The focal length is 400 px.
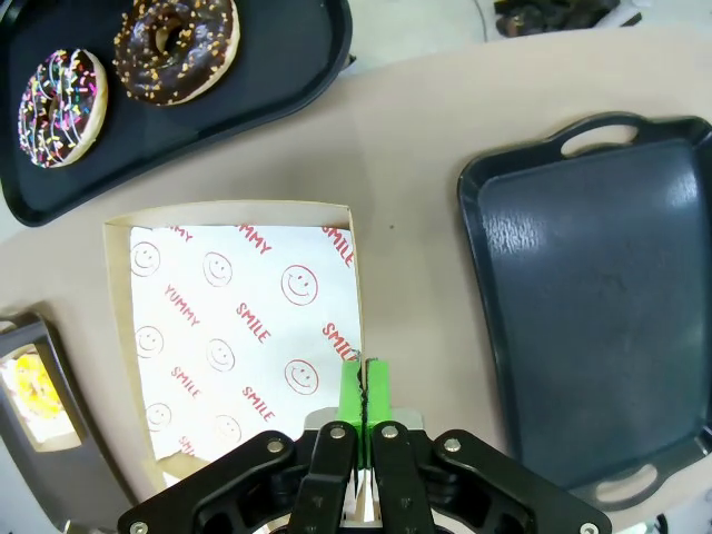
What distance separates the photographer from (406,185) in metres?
0.34

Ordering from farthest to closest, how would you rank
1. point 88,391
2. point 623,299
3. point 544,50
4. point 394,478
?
point 88,391
point 623,299
point 544,50
point 394,478

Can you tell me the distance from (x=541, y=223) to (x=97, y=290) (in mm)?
462

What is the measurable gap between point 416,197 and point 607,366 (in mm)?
252

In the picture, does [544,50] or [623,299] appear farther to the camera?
[623,299]

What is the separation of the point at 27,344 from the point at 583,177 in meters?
0.66

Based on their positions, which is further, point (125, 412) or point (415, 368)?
point (125, 412)

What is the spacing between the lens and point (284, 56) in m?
0.32

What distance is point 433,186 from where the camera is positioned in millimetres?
334

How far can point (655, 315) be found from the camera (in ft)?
1.06

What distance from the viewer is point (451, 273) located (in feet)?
1.13

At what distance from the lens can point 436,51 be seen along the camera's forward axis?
1.022 ft

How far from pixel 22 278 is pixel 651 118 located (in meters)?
0.75

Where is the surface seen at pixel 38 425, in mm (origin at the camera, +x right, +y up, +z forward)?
(-456, -214, 419)

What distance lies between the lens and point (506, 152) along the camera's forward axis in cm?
29.7

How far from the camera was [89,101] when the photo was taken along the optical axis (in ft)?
0.96

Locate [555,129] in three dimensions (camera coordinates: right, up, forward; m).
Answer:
(0.175, 0.130, 0.312)

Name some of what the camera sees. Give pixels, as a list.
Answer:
- paper-lined box (224, 335)
